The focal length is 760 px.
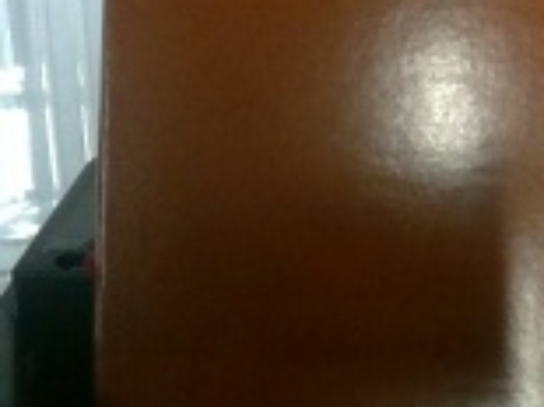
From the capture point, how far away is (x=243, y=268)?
0.229 ft

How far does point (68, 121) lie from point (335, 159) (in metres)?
0.156

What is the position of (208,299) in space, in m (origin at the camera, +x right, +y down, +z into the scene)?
(-0.006, 0.009, 0.070)

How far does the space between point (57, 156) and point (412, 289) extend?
0.534 feet

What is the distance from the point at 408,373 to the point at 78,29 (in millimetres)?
165

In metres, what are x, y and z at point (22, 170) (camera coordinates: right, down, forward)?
(-0.070, -0.010, 0.215)

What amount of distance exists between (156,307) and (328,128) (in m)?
0.023

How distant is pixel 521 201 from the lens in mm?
69

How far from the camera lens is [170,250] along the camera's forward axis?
70mm

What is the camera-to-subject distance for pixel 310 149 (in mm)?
70

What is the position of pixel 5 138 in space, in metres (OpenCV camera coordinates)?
(-0.075, -0.018, 0.214)

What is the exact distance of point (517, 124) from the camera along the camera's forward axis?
7.0cm

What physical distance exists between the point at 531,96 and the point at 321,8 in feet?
0.069

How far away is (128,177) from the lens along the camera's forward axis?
7.0 centimetres

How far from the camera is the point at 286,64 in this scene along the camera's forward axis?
7.0 cm

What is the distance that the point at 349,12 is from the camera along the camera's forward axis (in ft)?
0.231

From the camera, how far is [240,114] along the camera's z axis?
7.0cm
